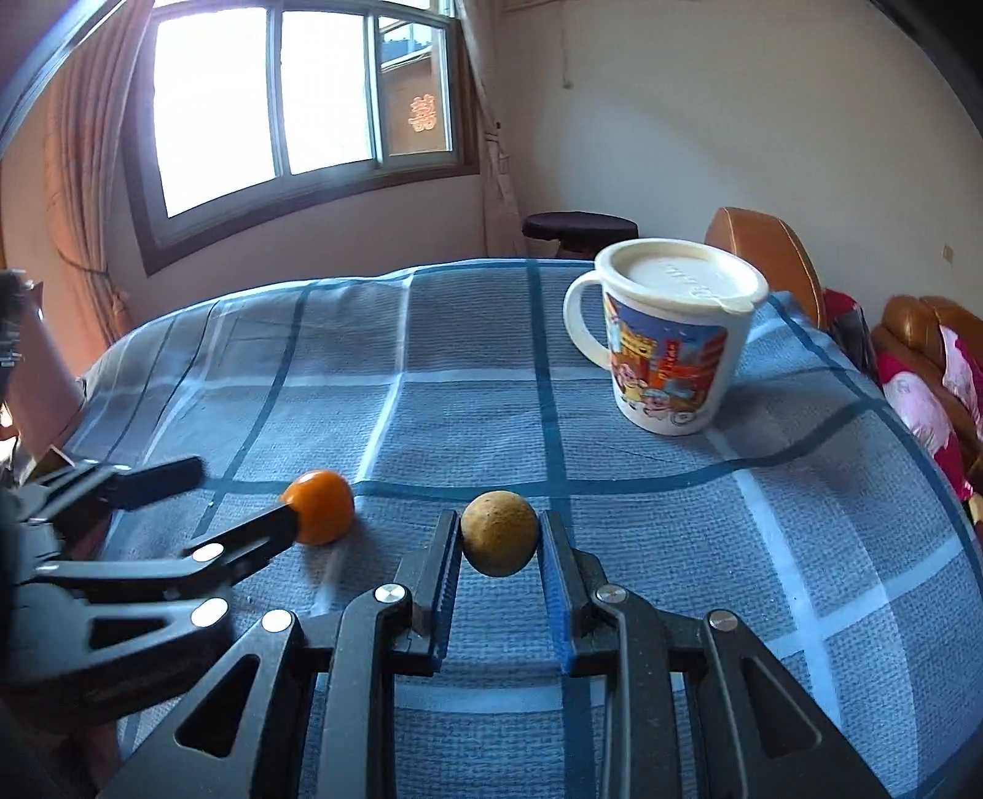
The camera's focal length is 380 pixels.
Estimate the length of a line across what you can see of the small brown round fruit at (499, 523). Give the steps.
Physical size ≈ 2.7 cm
Endpoints: (495, 491), (507, 576)
Size in pixels = √((507 − 495)² + (576 − 491)²) = 86 px
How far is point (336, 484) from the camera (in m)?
0.16
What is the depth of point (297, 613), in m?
0.13
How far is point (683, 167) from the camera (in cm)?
154.7
